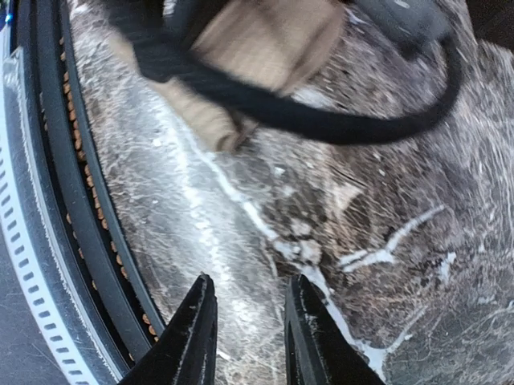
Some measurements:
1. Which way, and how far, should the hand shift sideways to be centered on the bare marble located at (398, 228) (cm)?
It comes to 8.0 cm to the right.
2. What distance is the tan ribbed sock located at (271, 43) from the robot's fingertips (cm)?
Looks like 12.6 cm.
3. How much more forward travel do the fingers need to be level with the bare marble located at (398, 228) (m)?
Approximately 0.051 m.
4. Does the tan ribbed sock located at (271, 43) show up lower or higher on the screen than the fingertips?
The tan ribbed sock located at (271, 43) is higher in the image.
